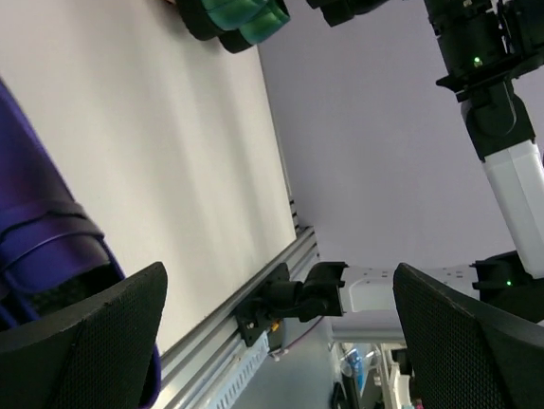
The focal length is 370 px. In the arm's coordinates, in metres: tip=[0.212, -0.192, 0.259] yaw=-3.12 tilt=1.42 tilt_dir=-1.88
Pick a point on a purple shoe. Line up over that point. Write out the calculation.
Purple shoe: pixel (49, 259)
Going straight down, the gripper lands at: (30, 293)
Offset right in the image: about 0.005 m
Offset up in the image: about 0.021 m
Image right, in the arm's axes = (cos(yaw), sin(yaw)) = (cos(-3.12), sin(-3.12)) = (-1.000, -0.022)
Image up, in the arm's axes = (-sin(yaw), cos(yaw)) = (0.022, -1.000)
Move = offset right * image right + offset up * image up = 0.005 * (-1.000, -0.022) + 0.021 * (0.022, -1.000) = (-0.005, -0.021) m
Goal = tip + move = (0.212, -0.192) + (-0.005, -0.021) = (0.207, -0.213) m
Length of the move = sqrt((-0.005)^2 + (-0.021)^2) = 0.022 m
Lined up before the move (within 0.02 m)? 0.022 >= 0.02, so no
